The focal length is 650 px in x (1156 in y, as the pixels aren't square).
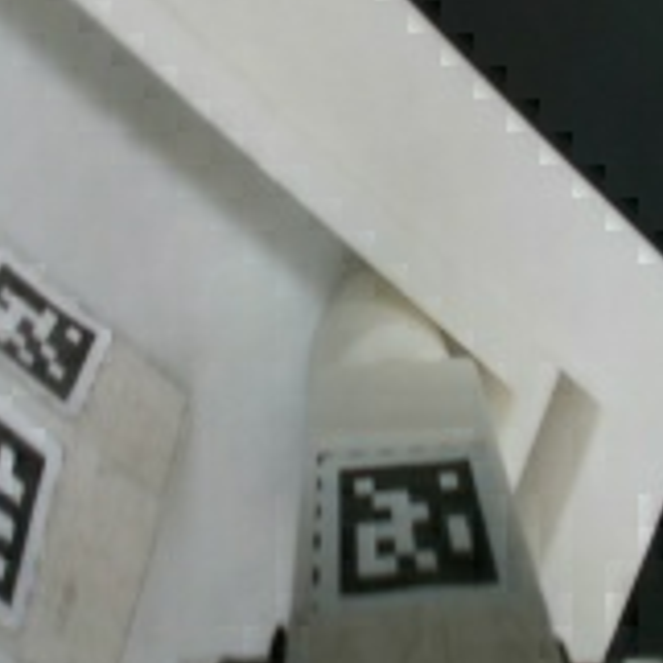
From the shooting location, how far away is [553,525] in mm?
134

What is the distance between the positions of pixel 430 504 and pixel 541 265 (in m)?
0.053

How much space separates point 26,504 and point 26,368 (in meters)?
0.015

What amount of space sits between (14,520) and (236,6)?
0.069 m

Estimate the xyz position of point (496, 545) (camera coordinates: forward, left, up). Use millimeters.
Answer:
(78, -20, -15)

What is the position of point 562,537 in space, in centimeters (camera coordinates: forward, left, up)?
(13.5, -4.9, -2.5)

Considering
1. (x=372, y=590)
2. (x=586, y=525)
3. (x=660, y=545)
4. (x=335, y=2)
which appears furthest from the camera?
(x=660, y=545)

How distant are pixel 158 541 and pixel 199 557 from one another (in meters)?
0.010

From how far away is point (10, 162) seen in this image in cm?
14.6

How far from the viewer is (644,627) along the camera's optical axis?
0.174m

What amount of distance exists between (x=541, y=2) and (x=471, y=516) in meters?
0.087

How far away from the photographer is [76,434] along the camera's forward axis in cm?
12.6

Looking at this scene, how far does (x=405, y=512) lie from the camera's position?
0.271 ft

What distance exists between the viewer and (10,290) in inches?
5.55

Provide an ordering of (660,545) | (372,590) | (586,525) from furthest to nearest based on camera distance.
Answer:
(660,545), (586,525), (372,590)

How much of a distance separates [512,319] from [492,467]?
0.042m

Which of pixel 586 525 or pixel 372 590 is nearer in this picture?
pixel 372 590

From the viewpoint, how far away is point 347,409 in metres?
0.098

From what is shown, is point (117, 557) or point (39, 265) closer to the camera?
point (117, 557)

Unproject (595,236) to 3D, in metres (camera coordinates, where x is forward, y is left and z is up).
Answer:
(0.123, -0.051, 0.010)

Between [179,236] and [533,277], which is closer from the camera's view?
[533,277]

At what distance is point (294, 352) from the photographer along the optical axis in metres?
0.155

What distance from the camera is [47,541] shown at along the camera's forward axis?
5.07 inches
